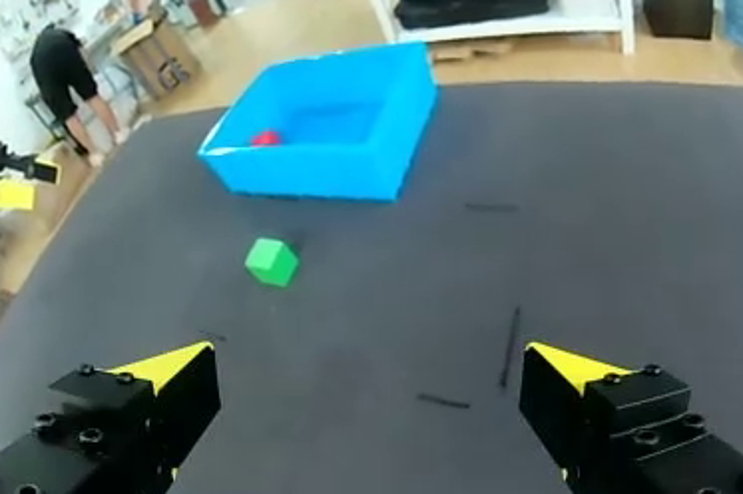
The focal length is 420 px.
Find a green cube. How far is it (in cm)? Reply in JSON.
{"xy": [271, 263], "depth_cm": 35.0}
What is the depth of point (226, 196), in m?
0.49
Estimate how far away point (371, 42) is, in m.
2.27
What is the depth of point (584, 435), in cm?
7.2
